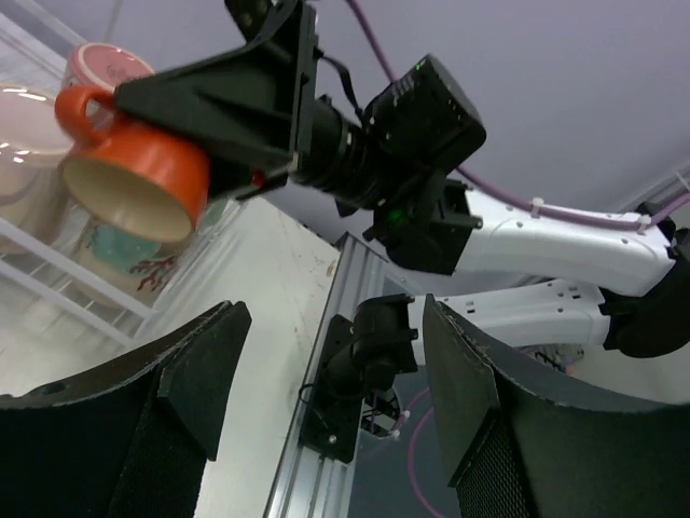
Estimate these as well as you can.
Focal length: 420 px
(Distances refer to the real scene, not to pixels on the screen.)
Straight-line distance, pixel (411, 298) to pixel (514, 233): 16.9cm.
Measured from the camera, pixel (260, 239) is 63.8cm away.
The depth of pixel (215, 436) is 12.5cm.
The camera depth at pixel (514, 233) is 33.9cm.
The distance of pixel (190, 128) from pixel (260, 239) is about 45.0cm.
From the look of it, pixel (190, 128) is 19.3cm from the camera.
From where the picture was taken, pixel (411, 298) is about 48.2cm away.
As the crow flies, pixel (215, 436) to pixel (514, 476) is 8.7cm.
